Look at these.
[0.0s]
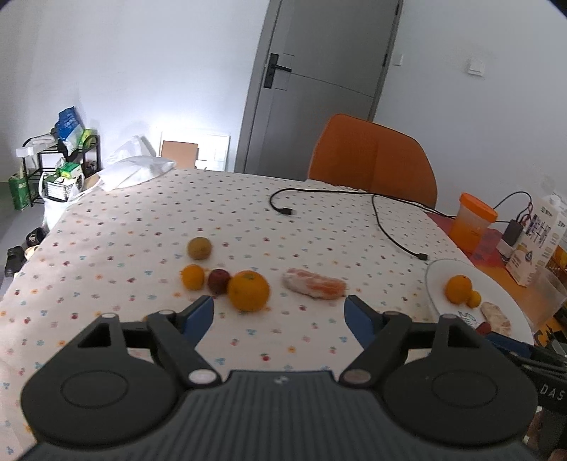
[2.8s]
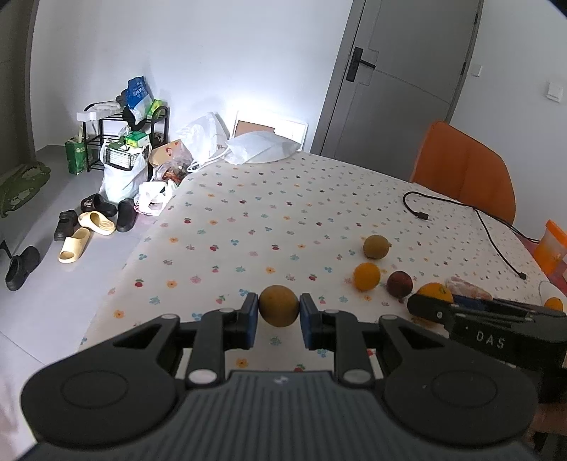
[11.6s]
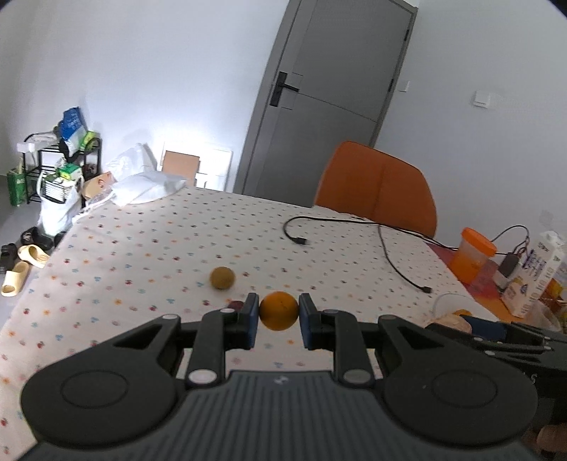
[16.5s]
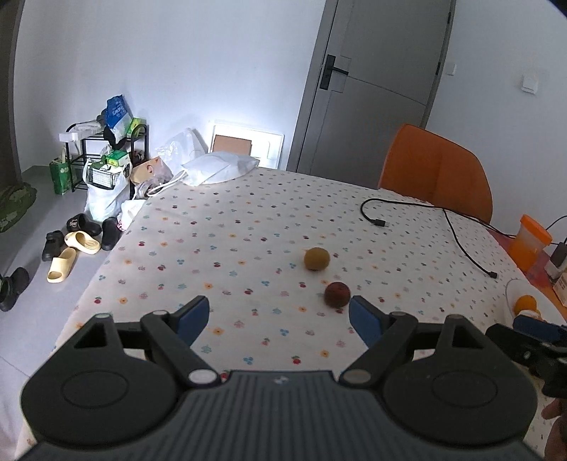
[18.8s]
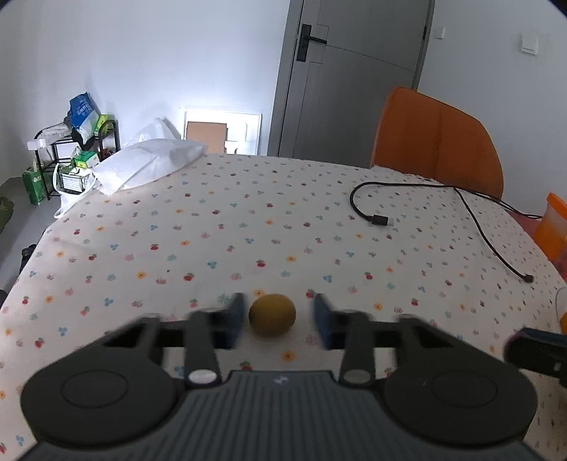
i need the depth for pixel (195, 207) That's 10.1 inches.
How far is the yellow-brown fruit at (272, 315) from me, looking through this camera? Around 5.9 inches.
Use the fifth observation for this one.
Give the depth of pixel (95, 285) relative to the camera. Pixel (95, 285) sits about 6.3 inches away.
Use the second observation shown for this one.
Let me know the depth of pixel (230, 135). Pixel (230, 135) sits about 63.3 inches away.
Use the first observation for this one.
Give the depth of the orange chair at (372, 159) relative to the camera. Looks like 31.9 inches.
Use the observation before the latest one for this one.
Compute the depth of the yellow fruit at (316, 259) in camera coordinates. It's roughly 11.1 inches from the lens.
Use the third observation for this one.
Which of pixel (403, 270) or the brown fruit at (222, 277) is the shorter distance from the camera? Should be the brown fruit at (222, 277).
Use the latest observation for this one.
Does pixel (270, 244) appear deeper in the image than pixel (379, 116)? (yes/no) No
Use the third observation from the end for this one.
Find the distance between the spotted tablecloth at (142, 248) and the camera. Its depth is about 12.1 inches.
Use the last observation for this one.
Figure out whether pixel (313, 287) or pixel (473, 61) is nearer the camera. Pixel (313, 287) is closest.
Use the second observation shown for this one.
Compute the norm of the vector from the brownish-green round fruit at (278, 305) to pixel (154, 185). The distance is about 56.7 inches.
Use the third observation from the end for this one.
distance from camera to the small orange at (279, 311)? Maybe 5.2 inches.
